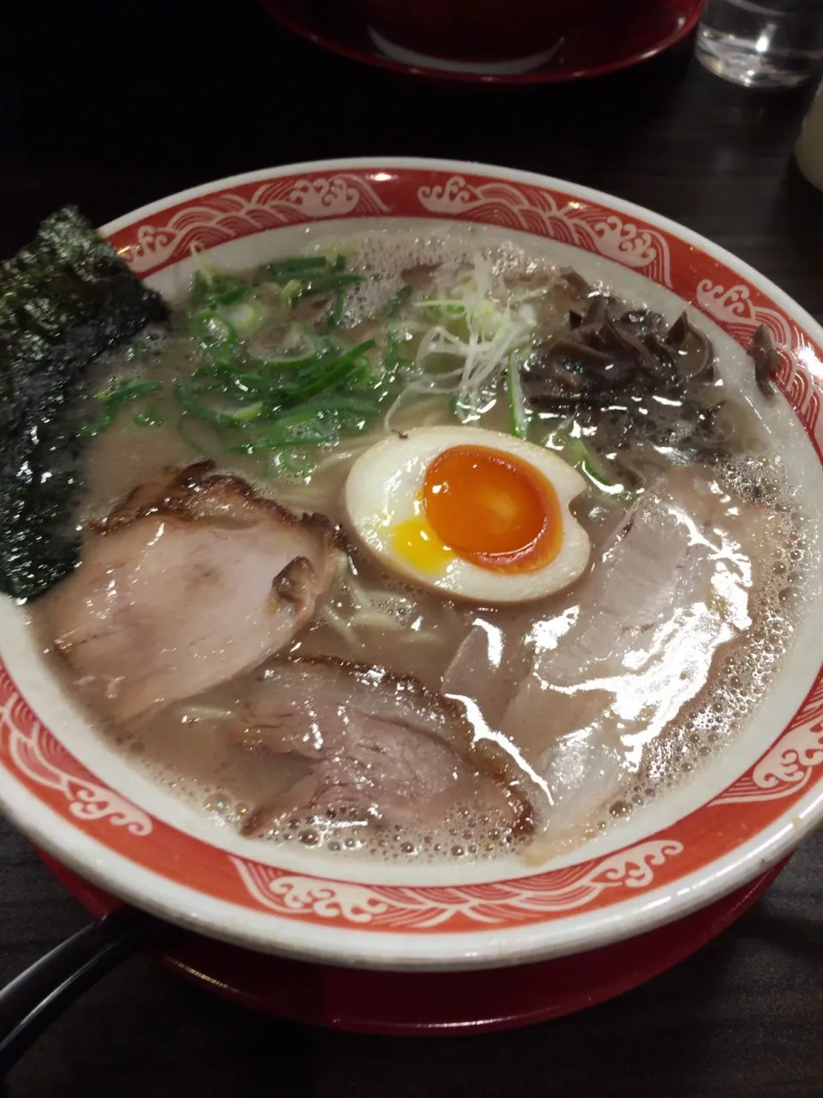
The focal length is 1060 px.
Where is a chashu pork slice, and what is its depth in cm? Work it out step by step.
Position in the image: (638, 642)
Edges: (545, 819), (727, 493)
Span in pixels = √((727 − 545)² + (819 − 493)²) = 373 px
Actual span ≈ 7.6 cm
Distance from the camera = focal length × actual span ÷ span in pixels = 1060 × 7.6 ÷ 373 = 21.6 cm
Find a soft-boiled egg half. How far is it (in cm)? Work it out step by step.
Position in the image: (469, 514)
Edges: (345, 481), (587, 545)
Span in pixels = √((587 − 345)² + (545 − 481)²) = 250 px
Actual span ≈ 5.5 cm
Distance from the camera = focal length × actual span ÷ span in pixels = 1060 × 5.5 ÷ 250 = 23.3 cm
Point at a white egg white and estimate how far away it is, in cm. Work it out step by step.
Position in the image: (399, 503)
Edges: (347, 479), (588, 556)
Span in pixels = √((588 − 347)² + (556 − 479)²) = 253 px
Actual span ≈ 5.6 cm
Distance from the camera = focal length × actual span ÷ span in pixels = 1060 × 5.6 ÷ 253 = 23.5 cm
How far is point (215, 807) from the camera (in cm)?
18.9
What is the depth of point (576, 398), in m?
0.263
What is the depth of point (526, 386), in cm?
26.7
